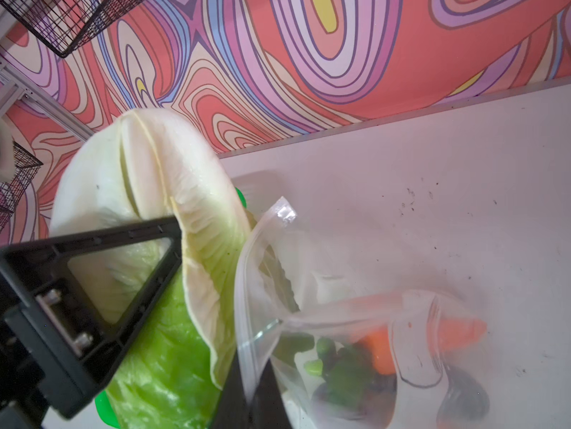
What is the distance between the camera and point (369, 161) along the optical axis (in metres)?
0.490

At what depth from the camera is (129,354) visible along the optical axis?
10.8 centimetres

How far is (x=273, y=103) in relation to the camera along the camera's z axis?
1.812ft

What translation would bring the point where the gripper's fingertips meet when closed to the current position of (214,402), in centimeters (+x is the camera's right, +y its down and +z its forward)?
(-2.0, 3.6, 2.0)

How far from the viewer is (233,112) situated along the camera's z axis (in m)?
0.584

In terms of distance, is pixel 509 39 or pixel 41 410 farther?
pixel 509 39

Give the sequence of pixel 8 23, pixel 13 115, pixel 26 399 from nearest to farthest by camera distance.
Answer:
pixel 26 399 → pixel 8 23 → pixel 13 115

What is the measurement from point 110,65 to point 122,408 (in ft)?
2.197

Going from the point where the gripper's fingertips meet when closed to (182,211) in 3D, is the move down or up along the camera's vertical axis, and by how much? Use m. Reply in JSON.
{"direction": "up", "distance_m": 0.052}

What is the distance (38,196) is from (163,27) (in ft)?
1.811

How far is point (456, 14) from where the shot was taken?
39.6 cm

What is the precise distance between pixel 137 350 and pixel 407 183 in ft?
1.467

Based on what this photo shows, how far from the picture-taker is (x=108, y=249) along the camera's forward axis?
103 mm

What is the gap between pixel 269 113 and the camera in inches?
22.62

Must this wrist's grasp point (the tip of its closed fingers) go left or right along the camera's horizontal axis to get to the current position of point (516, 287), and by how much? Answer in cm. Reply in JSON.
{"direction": "right", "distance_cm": 28.9}

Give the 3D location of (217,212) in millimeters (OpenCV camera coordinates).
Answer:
(-39, -1, 130)

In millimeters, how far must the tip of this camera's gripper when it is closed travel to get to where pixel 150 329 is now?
56

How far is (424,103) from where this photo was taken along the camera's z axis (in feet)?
1.695

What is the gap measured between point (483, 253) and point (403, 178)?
0.497ft

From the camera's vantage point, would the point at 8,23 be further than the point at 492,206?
Yes

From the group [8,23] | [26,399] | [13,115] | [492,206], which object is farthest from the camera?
[13,115]

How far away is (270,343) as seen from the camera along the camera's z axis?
8.8 centimetres

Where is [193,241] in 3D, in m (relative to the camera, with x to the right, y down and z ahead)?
(-0.049, 0.013, 0.120)

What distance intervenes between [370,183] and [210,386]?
42.3cm

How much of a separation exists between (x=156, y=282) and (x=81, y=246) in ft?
0.121

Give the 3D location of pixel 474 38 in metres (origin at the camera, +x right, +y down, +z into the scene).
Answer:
(0.287, -0.255, 0.420)

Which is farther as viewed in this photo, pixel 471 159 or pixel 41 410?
pixel 471 159
